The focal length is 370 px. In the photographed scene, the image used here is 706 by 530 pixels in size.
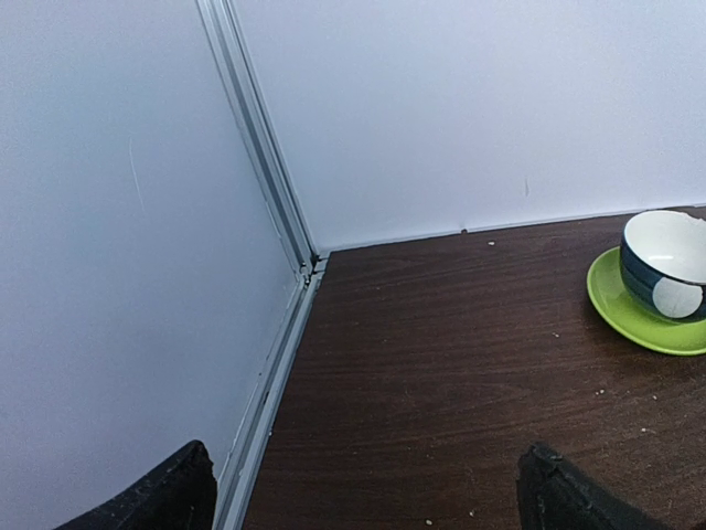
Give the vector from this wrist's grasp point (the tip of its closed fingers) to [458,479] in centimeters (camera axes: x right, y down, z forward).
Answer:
(6.0, 7.5, 11.2)

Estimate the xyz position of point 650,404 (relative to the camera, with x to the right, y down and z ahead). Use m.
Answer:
(0.205, 0.091, 0.199)

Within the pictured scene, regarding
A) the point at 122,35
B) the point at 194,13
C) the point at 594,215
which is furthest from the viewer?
the point at 594,215

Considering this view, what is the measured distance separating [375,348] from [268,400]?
0.104 meters

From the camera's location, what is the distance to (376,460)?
23.1cm

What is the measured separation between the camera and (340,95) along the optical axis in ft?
1.281

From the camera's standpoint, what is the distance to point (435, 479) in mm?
209

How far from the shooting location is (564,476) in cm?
6.9

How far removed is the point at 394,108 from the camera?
0.393 metres

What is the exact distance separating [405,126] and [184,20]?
273 millimetres

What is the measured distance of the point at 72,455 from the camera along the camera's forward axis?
139 mm

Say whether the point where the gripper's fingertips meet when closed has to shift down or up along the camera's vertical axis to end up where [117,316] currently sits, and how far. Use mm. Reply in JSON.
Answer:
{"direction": "up", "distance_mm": 28}

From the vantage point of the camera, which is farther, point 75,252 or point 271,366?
point 271,366

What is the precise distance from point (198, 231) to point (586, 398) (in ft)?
1.094

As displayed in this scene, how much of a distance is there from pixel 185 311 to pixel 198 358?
3.7cm

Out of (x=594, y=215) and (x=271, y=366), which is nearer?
(x=271, y=366)

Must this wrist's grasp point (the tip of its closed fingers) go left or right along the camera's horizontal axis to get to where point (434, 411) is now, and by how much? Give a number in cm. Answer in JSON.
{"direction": "right", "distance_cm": 5.1}

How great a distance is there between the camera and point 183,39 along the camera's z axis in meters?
0.287

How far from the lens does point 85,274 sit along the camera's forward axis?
0.177 meters

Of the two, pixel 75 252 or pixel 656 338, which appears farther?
pixel 656 338

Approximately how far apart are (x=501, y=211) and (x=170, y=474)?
0.451 m

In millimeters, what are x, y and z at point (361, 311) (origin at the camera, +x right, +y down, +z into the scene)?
(-1, 35, 369)

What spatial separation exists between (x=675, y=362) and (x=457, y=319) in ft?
0.648

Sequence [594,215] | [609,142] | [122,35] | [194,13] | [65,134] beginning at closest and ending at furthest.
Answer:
[65,134], [122,35], [194,13], [609,142], [594,215]

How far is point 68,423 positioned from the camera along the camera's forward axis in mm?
144

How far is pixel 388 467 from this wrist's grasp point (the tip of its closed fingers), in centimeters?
15.2

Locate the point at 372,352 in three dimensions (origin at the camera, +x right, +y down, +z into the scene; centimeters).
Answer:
(0.9, 6.6, 31.8)
